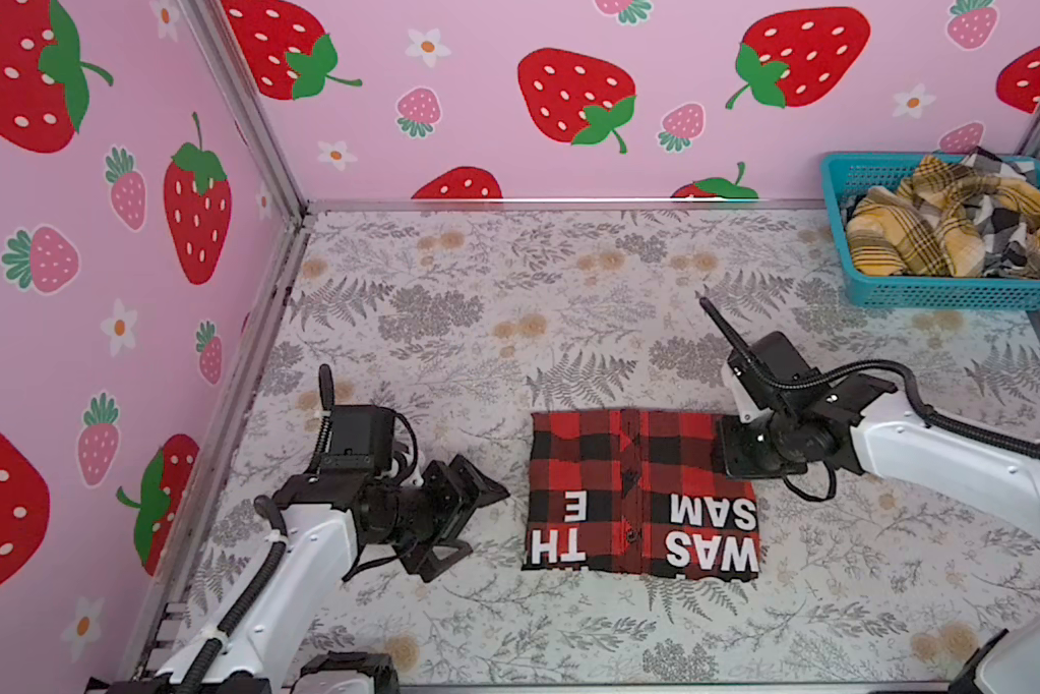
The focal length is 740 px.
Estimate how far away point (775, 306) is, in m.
1.107
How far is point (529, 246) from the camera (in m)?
1.183
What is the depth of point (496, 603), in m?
0.843
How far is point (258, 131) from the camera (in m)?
1.115
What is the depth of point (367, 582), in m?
0.856
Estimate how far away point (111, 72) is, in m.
0.818
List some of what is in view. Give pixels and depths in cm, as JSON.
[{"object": "yellow plaid shirt", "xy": [985, 215], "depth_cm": 107.0}, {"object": "teal plastic basket", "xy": [845, 175], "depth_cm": 117.4}]
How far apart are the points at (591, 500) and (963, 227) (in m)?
0.658
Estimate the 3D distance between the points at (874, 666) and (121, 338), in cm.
90.5
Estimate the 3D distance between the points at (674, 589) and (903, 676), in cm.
25.6
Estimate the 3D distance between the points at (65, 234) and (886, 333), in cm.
101.4
